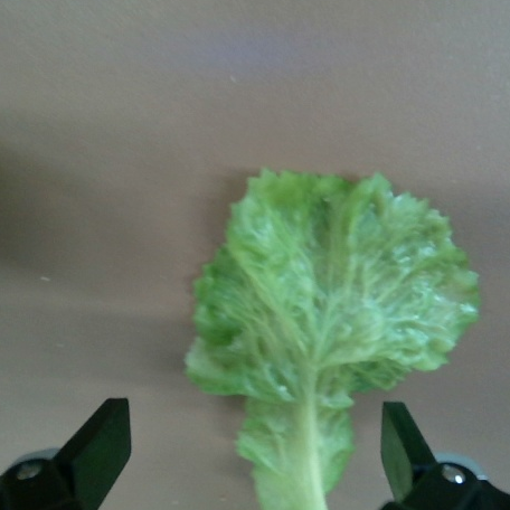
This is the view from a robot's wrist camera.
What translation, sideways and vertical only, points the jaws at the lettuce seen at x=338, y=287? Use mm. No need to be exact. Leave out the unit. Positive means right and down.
30, -46
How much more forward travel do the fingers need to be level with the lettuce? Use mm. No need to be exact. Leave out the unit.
8
